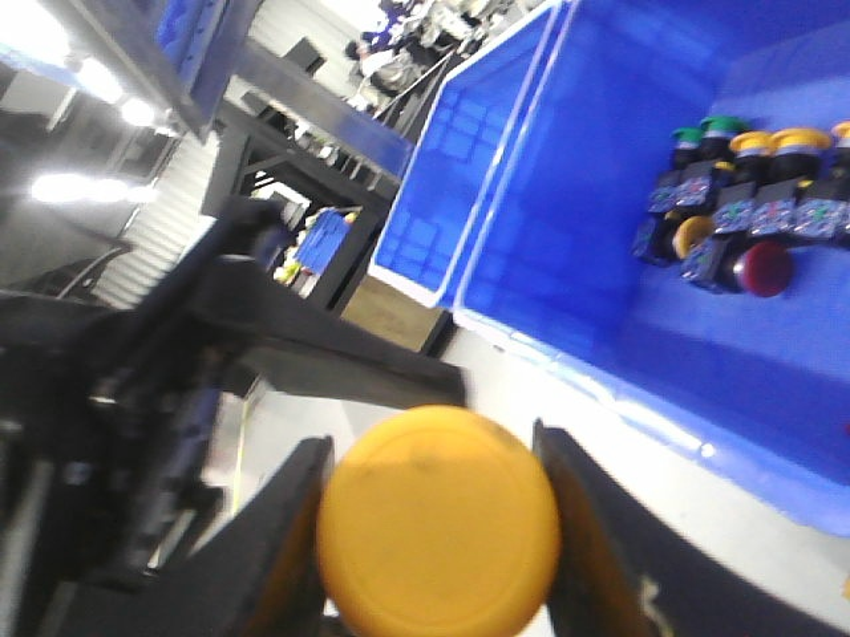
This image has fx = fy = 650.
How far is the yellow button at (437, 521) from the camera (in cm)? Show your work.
Real size ≈ 3.5 cm
Edges: (319, 521), (557, 521)
Apparent size = 557 − 319 = 238 px
Distance from the camera = focal length × real size ÷ apparent size = 650 × 3.5 ÷ 238 = 9.6 cm
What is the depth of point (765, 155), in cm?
48.2
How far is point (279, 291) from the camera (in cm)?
18.0
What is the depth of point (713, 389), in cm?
48.2
